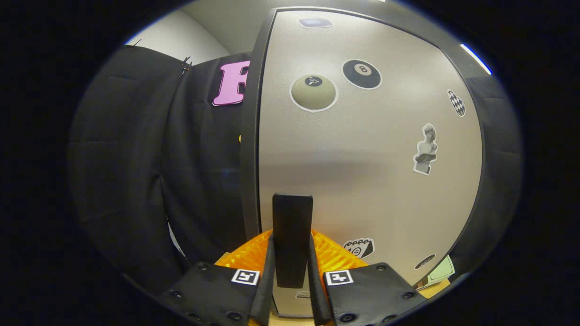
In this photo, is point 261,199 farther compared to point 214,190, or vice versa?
point 214,190

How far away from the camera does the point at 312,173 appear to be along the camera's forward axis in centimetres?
14.3

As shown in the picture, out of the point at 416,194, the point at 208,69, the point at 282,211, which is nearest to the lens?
the point at 282,211

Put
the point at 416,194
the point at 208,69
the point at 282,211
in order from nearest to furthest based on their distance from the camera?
the point at 282,211 → the point at 416,194 → the point at 208,69

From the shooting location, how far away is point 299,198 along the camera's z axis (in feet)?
0.356

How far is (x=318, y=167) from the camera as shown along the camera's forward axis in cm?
14.2

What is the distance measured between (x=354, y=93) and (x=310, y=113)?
2.14 inches

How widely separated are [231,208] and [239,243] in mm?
364

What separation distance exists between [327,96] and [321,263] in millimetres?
161

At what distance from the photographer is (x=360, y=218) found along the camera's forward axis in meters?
0.140

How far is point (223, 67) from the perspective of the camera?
0.867 metres

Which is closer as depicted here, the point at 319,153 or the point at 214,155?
the point at 319,153

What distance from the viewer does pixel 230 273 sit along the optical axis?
0.054 m

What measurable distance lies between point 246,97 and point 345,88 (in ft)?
0.341

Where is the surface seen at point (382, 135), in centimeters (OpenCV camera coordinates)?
(9.4, -3.3, 13.3)

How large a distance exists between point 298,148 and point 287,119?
0.034m

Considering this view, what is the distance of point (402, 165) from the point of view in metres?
0.132

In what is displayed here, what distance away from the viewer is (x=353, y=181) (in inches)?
5.47

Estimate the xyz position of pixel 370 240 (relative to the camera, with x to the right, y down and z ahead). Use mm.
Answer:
(95, 104, 139)

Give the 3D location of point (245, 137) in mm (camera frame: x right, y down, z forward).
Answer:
(-44, -29, 146)

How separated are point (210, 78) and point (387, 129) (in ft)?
4.048

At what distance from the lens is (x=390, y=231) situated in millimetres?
137
